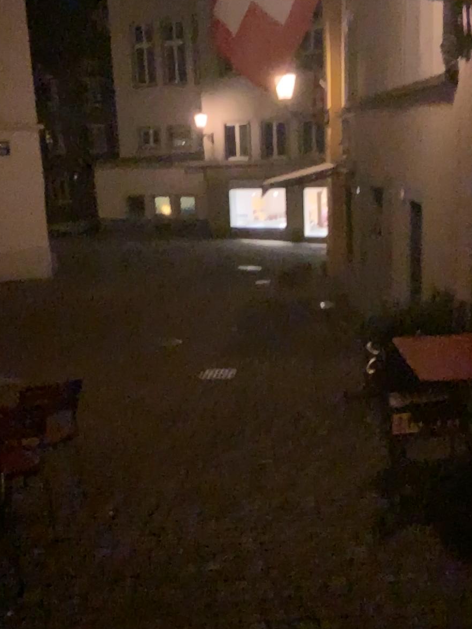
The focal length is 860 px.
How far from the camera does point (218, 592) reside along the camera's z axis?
369cm

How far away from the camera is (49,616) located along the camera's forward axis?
139 inches

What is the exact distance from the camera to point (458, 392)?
452cm

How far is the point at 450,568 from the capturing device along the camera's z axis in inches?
149

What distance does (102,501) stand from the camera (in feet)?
16.0

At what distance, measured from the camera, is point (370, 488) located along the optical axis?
4879 mm

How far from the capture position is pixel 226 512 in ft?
15.2

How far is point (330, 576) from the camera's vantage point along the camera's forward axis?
379 cm

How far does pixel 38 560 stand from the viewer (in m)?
4.13
